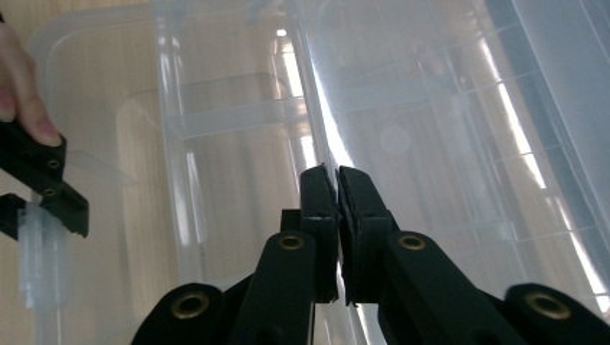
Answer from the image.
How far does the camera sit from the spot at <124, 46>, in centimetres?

32.7 centimetres

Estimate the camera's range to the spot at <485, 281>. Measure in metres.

0.253 metres

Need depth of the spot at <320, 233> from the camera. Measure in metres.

0.079 metres

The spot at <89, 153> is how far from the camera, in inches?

11.6 inches

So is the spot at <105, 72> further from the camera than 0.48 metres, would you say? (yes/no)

no

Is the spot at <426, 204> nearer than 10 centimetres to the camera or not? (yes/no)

no

